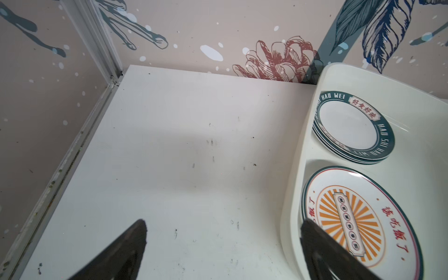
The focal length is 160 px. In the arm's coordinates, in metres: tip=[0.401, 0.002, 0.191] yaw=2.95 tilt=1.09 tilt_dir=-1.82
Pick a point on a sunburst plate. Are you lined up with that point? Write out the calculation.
Sunburst plate: at (351, 218)
Where the gripper would land if it went straight down: (208, 245)
Gap right in the image ≈ 0.243 m
Gap up in the image ≈ 0.035 m
Image right, in the arm's axes = (cos(yaw), sin(yaw)) = (cos(2.95), sin(2.95)) = (-0.982, 0.190)
Image up, in the arm's axes = (-sin(yaw), cos(yaw)) = (-0.190, -0.982)
Move = gap right · image right + gap up · image up = 0.243 · (-0.982, 0.190) + 0.035 · (-0.190, -0.982) = (-0.245, 0.012) m
New position = tip + move = (0.401, 0.002) + (-0.245, 0.012) = (0.156, 0.014) m
Length of the move = √((-0.245)² + 0.012²) = 0.245 m
Lined up (within 0.02 m)? 0.245 ≥ 0.02, so no
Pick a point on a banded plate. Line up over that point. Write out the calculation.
Banded plate: at (349, 126)
Where the gripper would land if it went straight down: (208, 245)
Gap right in the image ≈ 0.317 m
Gap up in the image ≈ 0.216 m
Image right, in the arm's axes = (cos(yaw), sin(yaw)) = (cos(2.95), sin(2.95)) = (-0.982, 0.190)
Image up, in the arm's axes = (-sin(yaw), cos(yaw)) = (-0.190, -0.982)
Move = gap right · image right + gap up · image up = 0.317 · (-0.982, 0.190) + 0.216 · (-0.190, -0.982) = (-0.352, -0.152) m
New position = tip + move = (0.401, 0.002) + (-0.352, -0.152) = (0.049, -0.150) m
Length of the move = √((-0.352)² + (-0.152)²) = 0.383 m
Lined up to begin with (within 0.02 m)? 0.383 ≥ 0.02, so no
